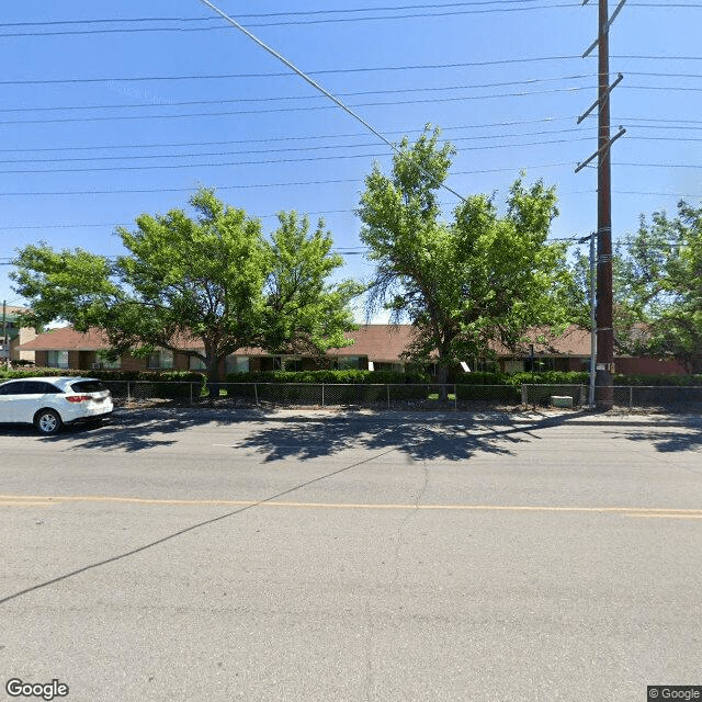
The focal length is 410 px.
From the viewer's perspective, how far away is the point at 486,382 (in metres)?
18.2

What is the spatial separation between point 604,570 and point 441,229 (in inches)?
470

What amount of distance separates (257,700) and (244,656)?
0.38 m

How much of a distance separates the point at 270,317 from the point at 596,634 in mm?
13953

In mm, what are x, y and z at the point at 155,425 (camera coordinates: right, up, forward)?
(-6130, -2318, 12750)

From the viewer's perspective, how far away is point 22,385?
11.1 metres

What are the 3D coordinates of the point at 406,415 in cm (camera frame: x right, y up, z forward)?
(204, -236, 1498)

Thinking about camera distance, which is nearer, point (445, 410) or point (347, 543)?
point (347, 543)

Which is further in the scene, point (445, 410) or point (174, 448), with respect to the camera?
point (445, 410)

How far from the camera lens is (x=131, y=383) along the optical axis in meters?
18.1

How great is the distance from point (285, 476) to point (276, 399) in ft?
37.5

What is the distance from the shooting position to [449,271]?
12570 millimetres

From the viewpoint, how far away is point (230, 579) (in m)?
3.47

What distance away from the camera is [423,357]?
16.2 metres

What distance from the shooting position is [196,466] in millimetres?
7539

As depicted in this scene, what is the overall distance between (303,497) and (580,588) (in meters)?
3.49

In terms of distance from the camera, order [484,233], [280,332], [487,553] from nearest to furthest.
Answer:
[487,553] < [484,233] < [280,332]

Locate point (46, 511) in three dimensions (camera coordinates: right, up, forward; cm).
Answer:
(-382, -201, 511)

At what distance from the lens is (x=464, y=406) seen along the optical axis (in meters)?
16.7

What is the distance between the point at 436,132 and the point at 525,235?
5.21m

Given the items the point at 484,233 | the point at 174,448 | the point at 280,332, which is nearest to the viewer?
the point at 174,448

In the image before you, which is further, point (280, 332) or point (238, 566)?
point (280, 332)

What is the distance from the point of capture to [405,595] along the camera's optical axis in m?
3.25
